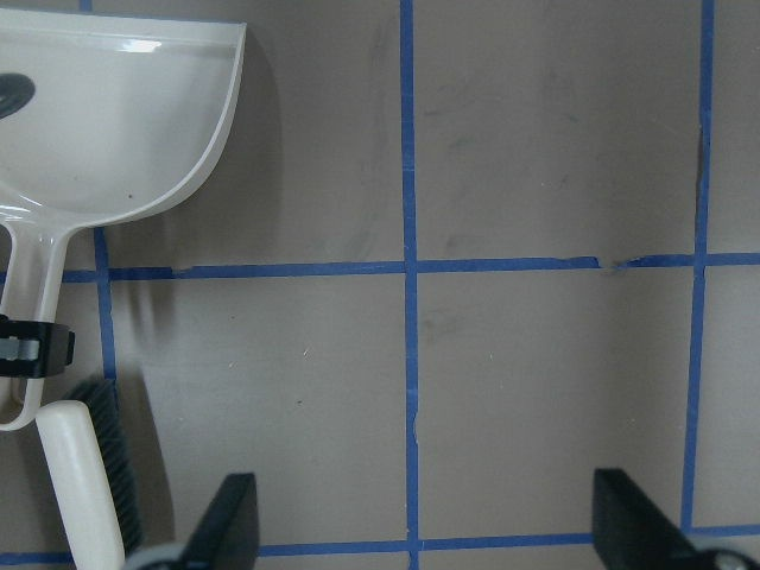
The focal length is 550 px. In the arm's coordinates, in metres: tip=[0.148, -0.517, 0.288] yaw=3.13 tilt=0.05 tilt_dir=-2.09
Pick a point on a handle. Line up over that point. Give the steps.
Handle: at (38, 254)
Where the gripper would land: (390, 337)
Gap right in the image ≈ -0.241 m
Gap up in the image ≈ 0.071 m
Image right, in the arm's axes = (cos(yaw), sin(yaw)) = (cos(3.13), sin(3.13)) = (-1.000, 0.012)
Image up, in the arm's axes = (-sin(yaw), cos(yaw)) = (-0.012, -1.000)
Move = gap right × image right + gap up × image up = -0.241 × (-1.000, 0.012) + 0.071 × (-0.012, -1.000) = (0.240, -0.074) m
New position = tip + move = (0.148, -0.517) + (0.240, -0.074) = (0.388, -0.591) m
Distance to move = √(0.240² + (-0.074)²) = 0.251 m
Already lined up (within 0.02 m)? 0.251 ≥ 0.02, so no
